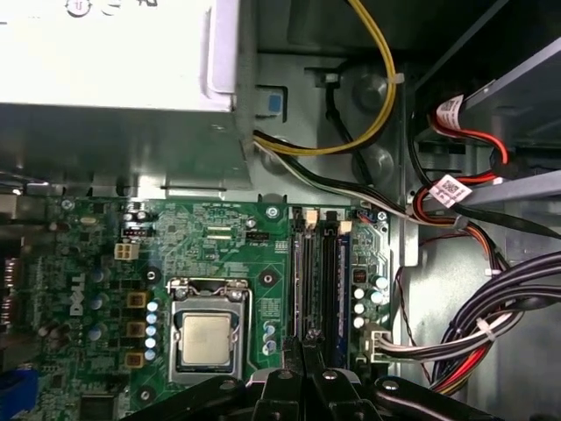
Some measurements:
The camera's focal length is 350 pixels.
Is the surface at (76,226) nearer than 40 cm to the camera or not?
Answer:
Yes
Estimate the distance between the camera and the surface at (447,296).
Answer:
Roughly 24.6 cm
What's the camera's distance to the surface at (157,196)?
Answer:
Roughly 23.1 cm
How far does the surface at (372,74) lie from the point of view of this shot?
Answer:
Roughly 24.9 cm
